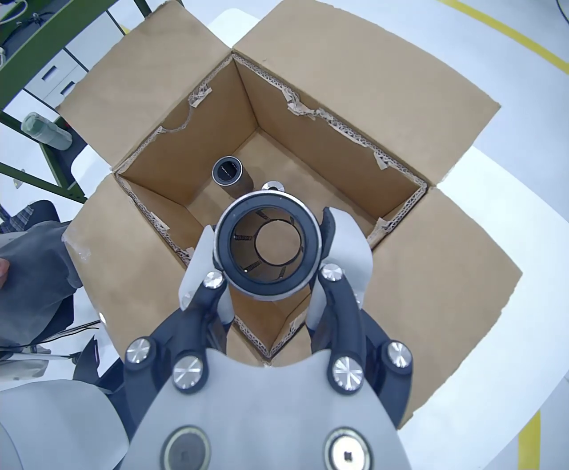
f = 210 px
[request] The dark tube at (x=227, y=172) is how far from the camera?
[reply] 0.359 meters.
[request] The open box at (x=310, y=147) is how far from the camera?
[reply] 0.321 meters.
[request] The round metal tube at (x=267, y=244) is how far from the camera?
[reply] 0.370 meters.
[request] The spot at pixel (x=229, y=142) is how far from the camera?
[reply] 0.388 meters.
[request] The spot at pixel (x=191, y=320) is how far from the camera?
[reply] 0.073 meters.
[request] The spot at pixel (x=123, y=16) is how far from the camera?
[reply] 1.582 meters.
